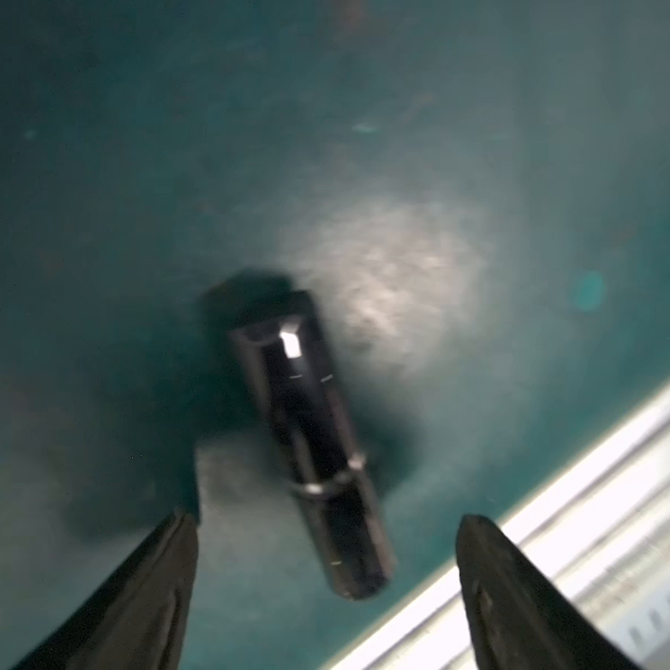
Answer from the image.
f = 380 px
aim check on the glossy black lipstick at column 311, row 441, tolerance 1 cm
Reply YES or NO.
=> NO
